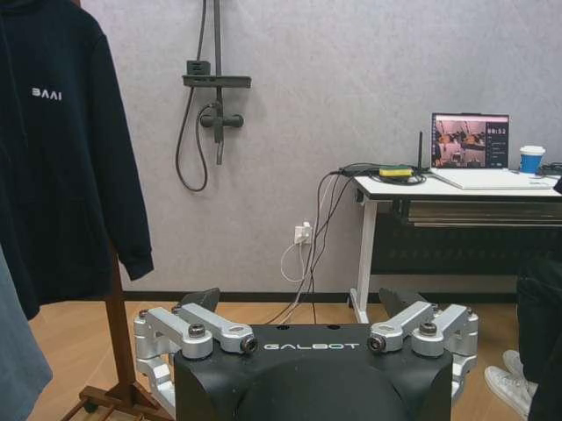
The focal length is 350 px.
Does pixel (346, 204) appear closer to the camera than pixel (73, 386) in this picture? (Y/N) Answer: N
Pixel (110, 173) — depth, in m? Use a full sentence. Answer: Pixel (110, 173) sits 0.78 m from the camera.
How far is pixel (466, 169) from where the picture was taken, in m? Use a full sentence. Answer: Looking through the camera, pixel (466, 169) is about 1.43 m away.
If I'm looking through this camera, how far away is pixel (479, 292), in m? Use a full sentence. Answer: Relative to the camera, pixel (479, 292) sits at a depth of 1.86 m.
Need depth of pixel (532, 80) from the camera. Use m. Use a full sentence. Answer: The depth of pixel (532, 80) is 1.54 m.
